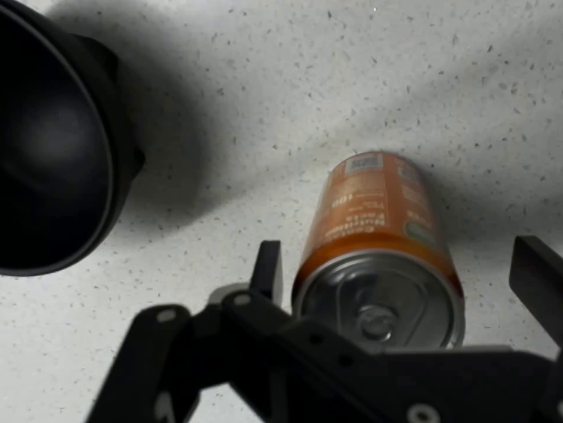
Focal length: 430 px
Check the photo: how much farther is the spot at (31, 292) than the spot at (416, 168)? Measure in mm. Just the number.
80
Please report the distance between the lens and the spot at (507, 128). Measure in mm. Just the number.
197
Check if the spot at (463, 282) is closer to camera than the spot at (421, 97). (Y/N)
N.
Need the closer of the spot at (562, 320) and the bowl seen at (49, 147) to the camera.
spot at (562, 320)
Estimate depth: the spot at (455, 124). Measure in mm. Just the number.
201
